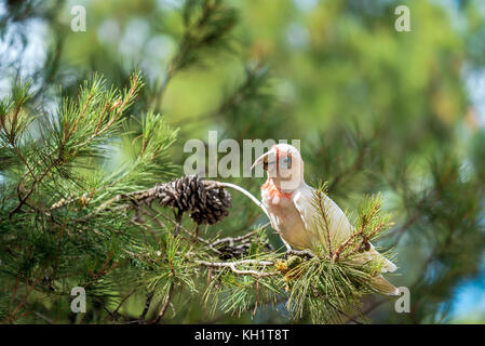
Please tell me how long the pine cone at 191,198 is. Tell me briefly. I make the pine cone at 191,198 about 0.17 meters.
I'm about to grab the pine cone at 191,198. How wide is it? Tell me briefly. About 0.07 meters across.
